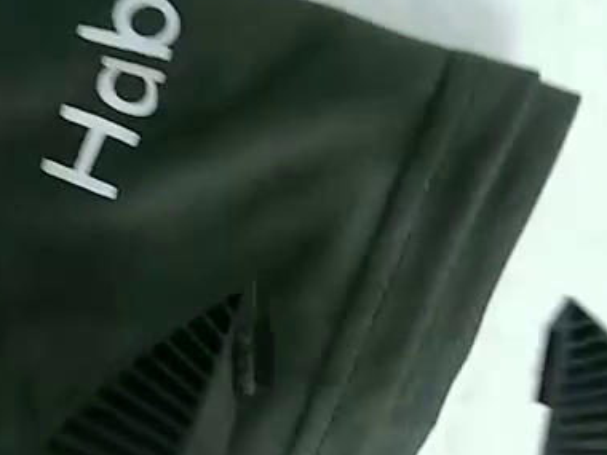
Seen from the camera, the spot at pixel [534, 417] lies at a depth of 200 mm.
Seen from the camera, the spot at pixel [103, 237] lies at a depth of 163 mm.
The spot at pixel [411, 133] sits 156 mm from the camera.
From the viewpoint of this photo, the spot at pixel [95, 123] is 158 mm away.
The distance between the lens and the spot at pixel [472, 441] is 203 mm.
Measured in 3D, the distance from the spot at pixel [534, 417] to the spot at pixel [103, 237] is 125 mm.
